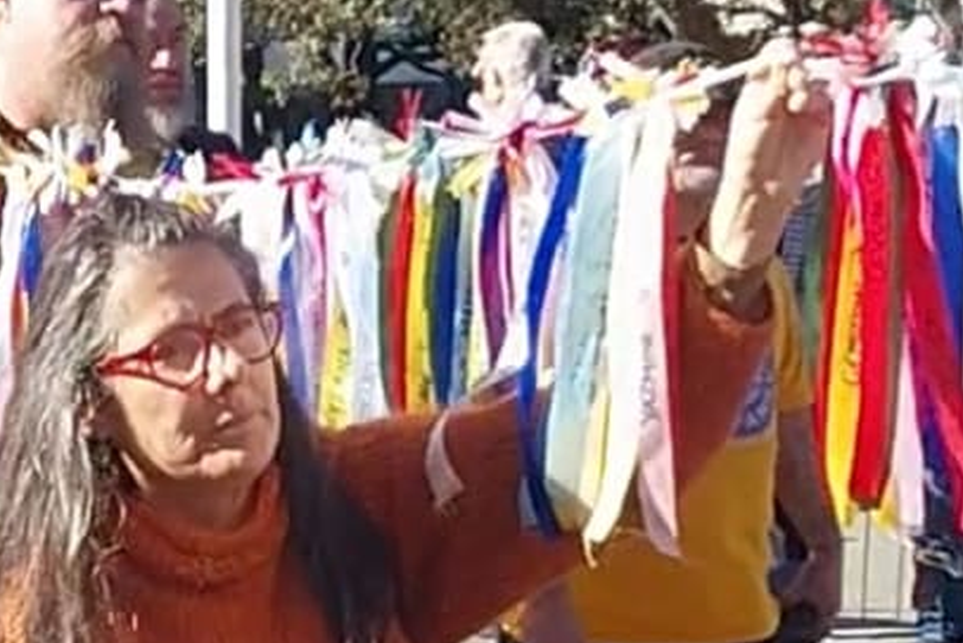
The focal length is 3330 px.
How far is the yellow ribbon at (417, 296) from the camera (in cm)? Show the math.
Edges: (418, 181), (416, 410)
Physical span: about 30.0 cm
Span in the image = sqrt((418 - 416)^2 + (410 - 181)^2) = 229 px
Depth = focal length * physical span / span in the image = 3330 * 30.0 / 229 = 436.2 cm
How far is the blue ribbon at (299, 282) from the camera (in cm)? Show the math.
Edges: (301, 180), (301, 404)
Physical span: about 30.4 cm
Span in the image = 404 - 180 = 224 px
Depth = focal length * physical span / span in the image = 3330 * 30.4 / 224 = 451.9 cm
